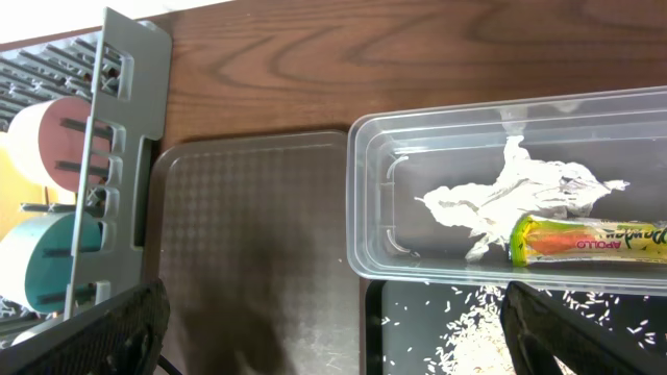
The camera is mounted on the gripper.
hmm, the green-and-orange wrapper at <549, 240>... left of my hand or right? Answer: right
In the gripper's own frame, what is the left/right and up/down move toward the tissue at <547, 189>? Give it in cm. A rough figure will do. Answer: right: 19 cm; down: 5 cm
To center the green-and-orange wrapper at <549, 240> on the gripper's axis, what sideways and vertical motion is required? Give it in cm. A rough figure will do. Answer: right: 19 cm; down: 9 cm
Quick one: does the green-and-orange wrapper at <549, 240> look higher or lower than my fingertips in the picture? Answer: higher
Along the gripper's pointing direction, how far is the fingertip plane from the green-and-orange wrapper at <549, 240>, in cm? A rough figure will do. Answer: 17 cm
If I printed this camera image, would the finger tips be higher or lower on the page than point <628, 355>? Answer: higher
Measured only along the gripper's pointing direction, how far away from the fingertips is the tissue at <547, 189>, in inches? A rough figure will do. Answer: 8 in
